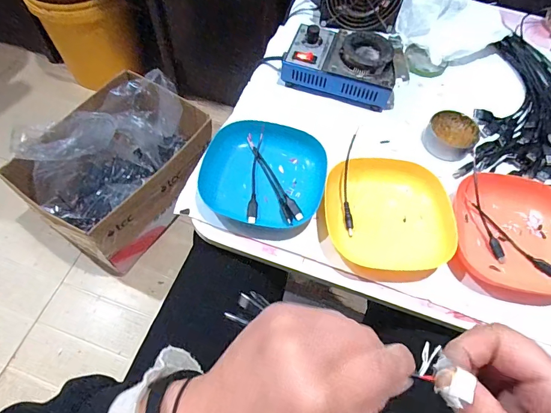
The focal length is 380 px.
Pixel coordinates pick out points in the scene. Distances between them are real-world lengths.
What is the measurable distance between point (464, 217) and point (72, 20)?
42.35 inches

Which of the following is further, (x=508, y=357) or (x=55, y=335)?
(x=55, y=335)

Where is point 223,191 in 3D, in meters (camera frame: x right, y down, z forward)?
(-0.059, -0.017, 0.439)

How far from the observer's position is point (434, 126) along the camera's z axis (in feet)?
1.66

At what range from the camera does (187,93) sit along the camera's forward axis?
1194 mm

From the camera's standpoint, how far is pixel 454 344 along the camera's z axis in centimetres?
21.0

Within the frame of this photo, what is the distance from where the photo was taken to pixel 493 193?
1.526 feet

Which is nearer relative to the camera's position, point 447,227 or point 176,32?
point 447,227

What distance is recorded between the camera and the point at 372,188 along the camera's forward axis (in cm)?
46.0

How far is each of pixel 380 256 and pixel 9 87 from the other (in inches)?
50.50

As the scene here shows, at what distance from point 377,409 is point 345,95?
42.1cm

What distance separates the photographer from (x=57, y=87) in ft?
4.24

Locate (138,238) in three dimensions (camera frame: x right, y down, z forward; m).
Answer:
(-0.316, 0.073, 0.884)

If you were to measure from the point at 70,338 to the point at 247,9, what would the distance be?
833 mm

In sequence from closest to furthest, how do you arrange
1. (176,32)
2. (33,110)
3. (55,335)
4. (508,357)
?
(508,357), (55,335), (176,32), (33,110)

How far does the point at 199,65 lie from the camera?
1.08m

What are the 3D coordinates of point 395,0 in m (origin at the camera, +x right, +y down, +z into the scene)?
(0.180, -0.310, 0.577)

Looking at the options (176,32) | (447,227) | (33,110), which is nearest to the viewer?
(447,227)

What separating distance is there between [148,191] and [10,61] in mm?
869

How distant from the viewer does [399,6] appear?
0.58 metres

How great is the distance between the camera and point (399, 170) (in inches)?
18.14

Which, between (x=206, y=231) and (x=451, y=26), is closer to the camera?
(x=206, y=231)

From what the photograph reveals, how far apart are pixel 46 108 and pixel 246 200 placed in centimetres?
116.0
